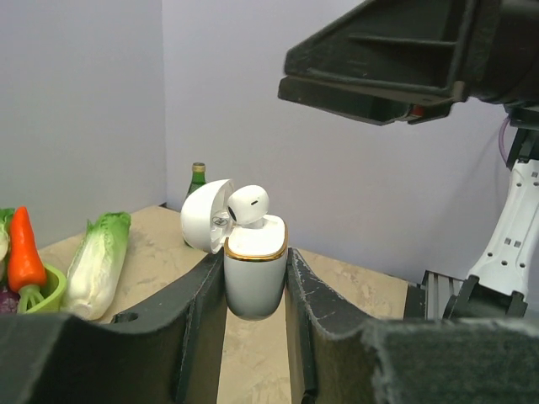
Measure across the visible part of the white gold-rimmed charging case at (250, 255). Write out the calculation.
Real size ≈ 5.2 cm
Edges: (205, 185), (280, 301)
Apparent size = sqrt((280 - 205)^2 + (301 - 185)^2) = 138 px
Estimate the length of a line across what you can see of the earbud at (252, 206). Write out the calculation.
Real size ≈ 1.6 cm
Edges: (227, 206), (268, 206)
Apparent size = 268 - 227 = 41 px
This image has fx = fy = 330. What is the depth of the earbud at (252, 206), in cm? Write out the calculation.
Distance = focal length * real size / apparent size = 330 * 1.6 / 41 = 12.9 cm
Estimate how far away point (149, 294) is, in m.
0.569
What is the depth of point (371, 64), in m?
0.162
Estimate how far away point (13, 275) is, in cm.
43.9
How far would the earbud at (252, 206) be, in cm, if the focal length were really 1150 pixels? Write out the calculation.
Distance = focal length * real size / apparent size = 1150 * 1.6 / 41 = 44.9 cm
